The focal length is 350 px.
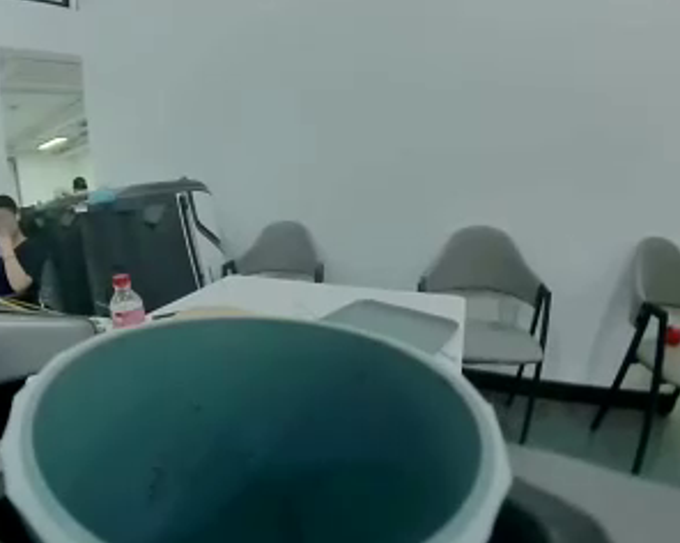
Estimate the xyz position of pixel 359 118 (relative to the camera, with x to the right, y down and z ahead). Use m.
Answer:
(0.109, -0.700, 1.555)

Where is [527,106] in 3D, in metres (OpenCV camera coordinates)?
(0.770, -0.636, 1.300)

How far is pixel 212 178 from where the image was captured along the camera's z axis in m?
1.948

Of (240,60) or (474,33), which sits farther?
(240,60)

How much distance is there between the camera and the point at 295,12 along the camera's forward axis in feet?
4.897

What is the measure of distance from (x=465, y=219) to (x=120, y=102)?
7.994 ft

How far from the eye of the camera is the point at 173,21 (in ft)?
5.713

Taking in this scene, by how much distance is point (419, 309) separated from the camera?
0.789 meters

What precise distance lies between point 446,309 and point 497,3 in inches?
51.03

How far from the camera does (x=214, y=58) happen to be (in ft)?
5.634

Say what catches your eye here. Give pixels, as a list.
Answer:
- cup [253,516]

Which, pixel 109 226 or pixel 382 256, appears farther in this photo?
pixel 382 256

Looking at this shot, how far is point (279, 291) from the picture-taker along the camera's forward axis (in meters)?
0.917

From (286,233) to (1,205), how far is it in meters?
1.515

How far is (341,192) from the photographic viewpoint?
1.687 meters

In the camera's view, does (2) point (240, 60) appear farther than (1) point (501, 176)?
Yes

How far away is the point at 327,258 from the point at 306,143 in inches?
23.39

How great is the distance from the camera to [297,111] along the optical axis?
164.9cm
